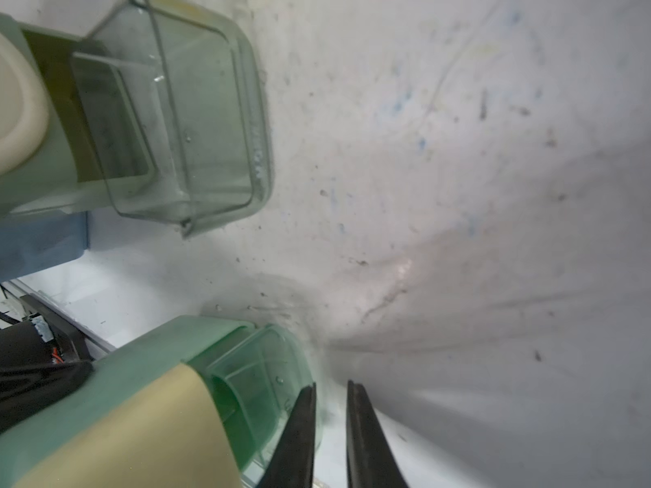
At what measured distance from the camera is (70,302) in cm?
29.7

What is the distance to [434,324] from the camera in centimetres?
7.8

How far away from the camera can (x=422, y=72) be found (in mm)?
61

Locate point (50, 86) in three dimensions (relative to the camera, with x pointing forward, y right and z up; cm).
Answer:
(9.7, -9.5, 5.1)

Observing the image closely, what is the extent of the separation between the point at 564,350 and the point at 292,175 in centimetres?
8.4

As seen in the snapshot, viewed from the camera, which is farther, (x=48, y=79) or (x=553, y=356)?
(x=48, y=79)

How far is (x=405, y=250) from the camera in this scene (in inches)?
3.00

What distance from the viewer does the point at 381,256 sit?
0.08 metres

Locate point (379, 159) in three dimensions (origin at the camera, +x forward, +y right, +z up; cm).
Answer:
(7.2, 1.4, 2.1)

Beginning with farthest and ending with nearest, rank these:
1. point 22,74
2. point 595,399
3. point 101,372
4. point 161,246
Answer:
point 161,246 > point 101,372 > point 22,74 > point 595,399

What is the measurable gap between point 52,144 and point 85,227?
133 millimetres

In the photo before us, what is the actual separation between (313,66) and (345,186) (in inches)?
1.21

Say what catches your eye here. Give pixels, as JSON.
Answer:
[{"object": "little", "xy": [256, 380]}]

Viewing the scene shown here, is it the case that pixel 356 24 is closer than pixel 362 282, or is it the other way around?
pixel 356 24

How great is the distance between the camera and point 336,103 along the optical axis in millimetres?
74

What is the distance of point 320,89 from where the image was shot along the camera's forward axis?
0.246 ft

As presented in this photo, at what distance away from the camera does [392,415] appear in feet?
0.32

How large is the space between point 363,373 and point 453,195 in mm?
67
